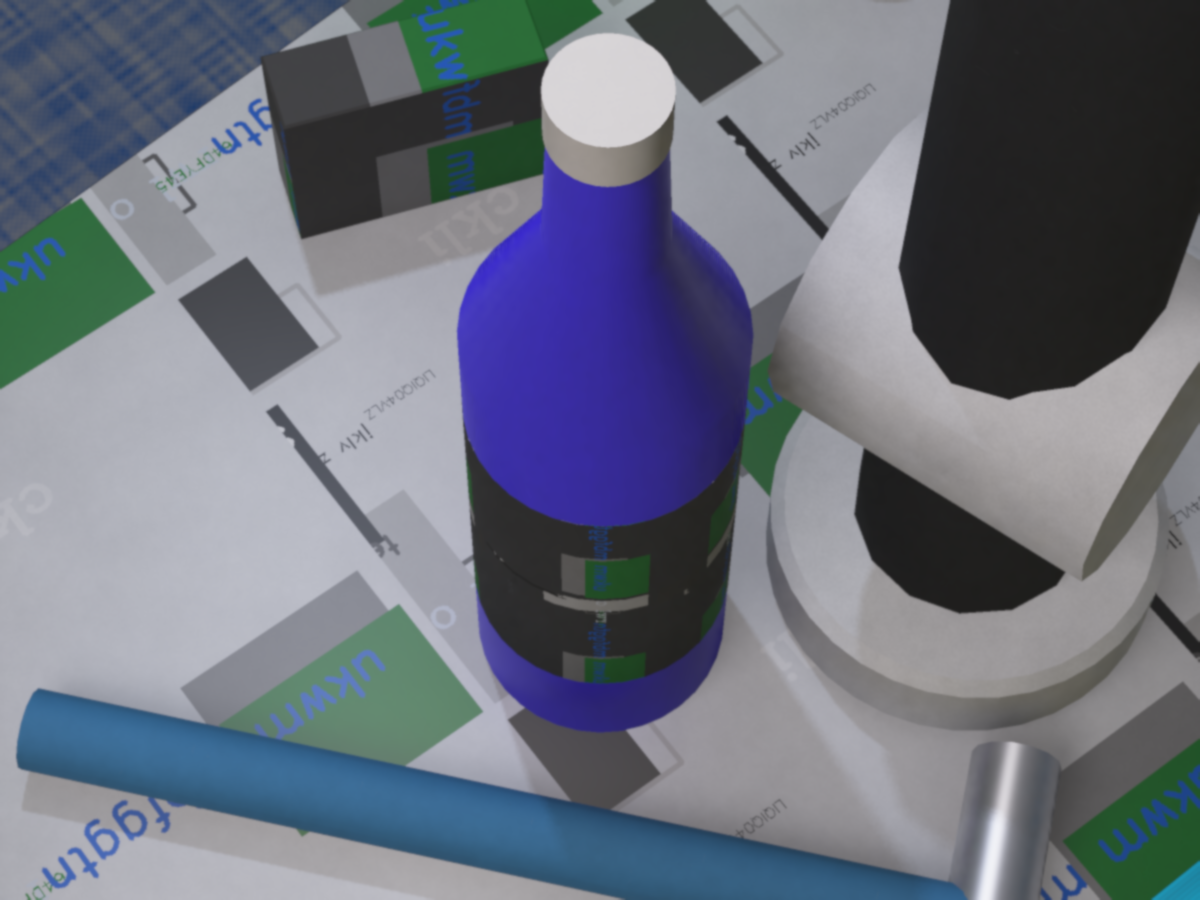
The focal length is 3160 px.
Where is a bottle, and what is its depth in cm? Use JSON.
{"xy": [604, 412], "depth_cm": 78.1}
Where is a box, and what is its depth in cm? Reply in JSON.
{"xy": [407, 113], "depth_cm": 98.7}
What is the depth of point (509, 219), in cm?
103.8
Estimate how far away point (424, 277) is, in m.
1.029
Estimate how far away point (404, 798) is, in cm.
92.3
